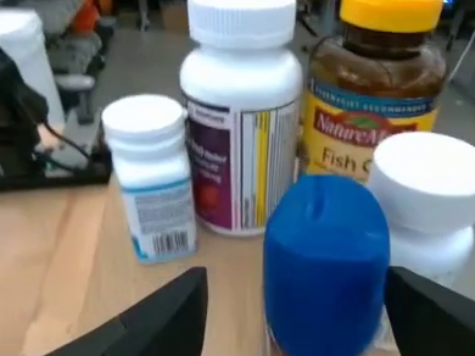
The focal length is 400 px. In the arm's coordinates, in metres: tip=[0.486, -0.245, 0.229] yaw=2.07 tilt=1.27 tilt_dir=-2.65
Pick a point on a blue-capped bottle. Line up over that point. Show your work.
Blue-capped bottle: at (327, 267)
Going straight down, the gripper lands at: (293, 297)
Offset right in the image ≈ 0.009 m
Offset up in the image ≈ 0.003 m
Image right, in the arm's axes = (cos(yaw), sin(yaw)) = (cos(2.07), sin(2.07)) = (-0.479, 0.878)
Image up, in the arm's axes = (-sin(yaw), cos(yaw)) = (-0.878, -0.479)
Move = offset right × image right + offset up × image up = 0.009 × (-0.479, 0.878) + 0.003 × (-0.878, -0.479) = (-0.007, 0.006) m
Goal = tip + move = (0.486, -0.245) + (-0.007, 0.006) = (0.479, -0.239) m
Distance to move = √((-0.007)² + 0.006²) = 0.009 m
Already lined up (within 0.02 m)? 0.009 < 0.02, so yes
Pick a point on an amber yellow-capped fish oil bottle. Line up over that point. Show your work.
Amber yellow-capped fish oil bottle: at (378, 83)
Going straight down, the gripper lands at: (293, 297)
Offset right in the image ≈ 0.047 m
Offset up in the image ≈ 0.112 m
Image right, in the arm's axes = (cos(yaw), sin(yaw)) = (cos(2.07), sin(2.07)) = (-0.479, 0.878)
Image up, in the arm's axes = (-sin(yaw), cos(yaw)) = (-0.878, -0.479)
Move = offset right × image right + offset up × image up = 0.047 × (-0.479, 0.878) + 0.112 × (-0.878, -0.479) = (-0.121, -0.012) m
Goal = tip + move = (0.486, -0.245) + (-0.121, -0.012) = (0.365, -0.257) m
Distance to move = √((-0.121)² + (-0.012)²) = 0.122 m
Already lined up (within 0.02 m)? 0.122 ≥ 0.02, so no
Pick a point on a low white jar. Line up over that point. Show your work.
Low white jar: at (429, 193)
Going straight down, the gripper lands at: (293, 297)
Offset right in the image ≈ 0.049 m
Offset up in the image ≈ 0.037 m
Image right, in the arm's axes = (cos(yaw), sin(yaw)) = (cos(2.07), sin(2.07)) = (-0.479, 0.878)
Image up, in the arm's axes = (-sin(yaw), cos(yaw)) = (-0.878, -0.479)
Move = offset right × image right + offset up × image up = 0.049 × (-0.479, 0.878) + 0.037 × (-0.878, -0.479) = (-0.056, 0.025) m
Goal = tip + move = (0.486, -0.245) + (-0.056, 0.025) = (0.430, -0.220) m
Distance to move = √((-0.056)² + 0.025²) = 0.061 m
Already lined up (within 0.02 m)? 0.061 ≥ 0.02, so no
